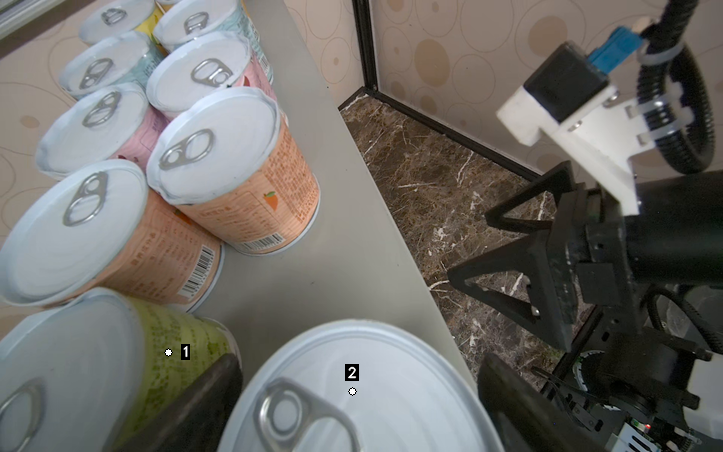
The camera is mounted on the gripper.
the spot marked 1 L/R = left
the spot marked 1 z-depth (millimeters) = 101
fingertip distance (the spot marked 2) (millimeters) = 24
